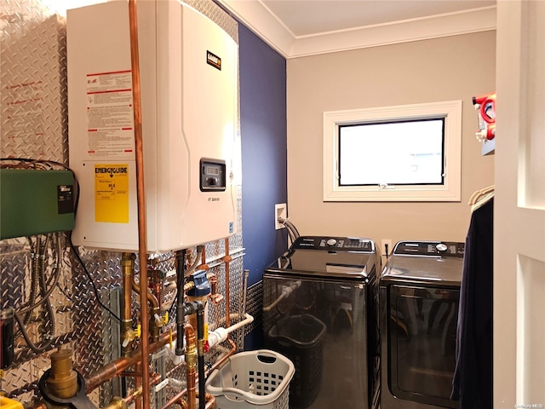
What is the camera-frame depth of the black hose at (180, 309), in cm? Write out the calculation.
Edges: (180, 250), (179, 355)
Real size across the line of sight ≈ 33.1 cm
Apparent size = √((180 - 179)² + (355 - 250)²) = 105 px
Focal length ≈ 380 px
Distance from the camera = focal length × real size / apparent size = 380 × 33.1 / 105 = 119.8 cm
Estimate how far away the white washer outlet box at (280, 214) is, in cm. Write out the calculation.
Edges: (280, 203), (280, 229)
Real size across the line of sight ≈ 17.8 cm
Apparent size = 229 - 203 = 26 px
Distance from the camera = focal length × real size / apparent size = 380 × 17.8 / 26 = 260.2 cm
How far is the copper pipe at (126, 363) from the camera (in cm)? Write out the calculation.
Edges: (85, 386), (168, 335)
Real size across the line of sight ≈ 27.4 cm
Apparent size = √((168 - 85)² + (386 - 335)²) = 97 px
Distance from the camera = focal length × real size / apparent size = 380 × 27.4 / 97 = 107.3 cm
